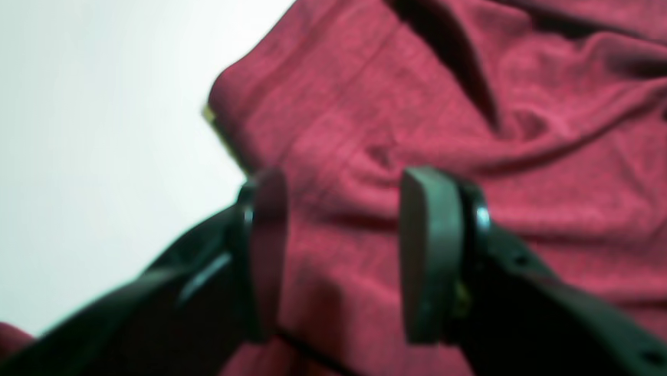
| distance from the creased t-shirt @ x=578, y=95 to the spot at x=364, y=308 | 14.3cm |
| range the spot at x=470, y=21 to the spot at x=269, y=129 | 10.4cm |
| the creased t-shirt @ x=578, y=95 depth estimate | 19.6cm |
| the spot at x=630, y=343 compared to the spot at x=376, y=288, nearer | the spot at x=630, y=343 |
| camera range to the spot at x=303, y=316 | 15.4cm |
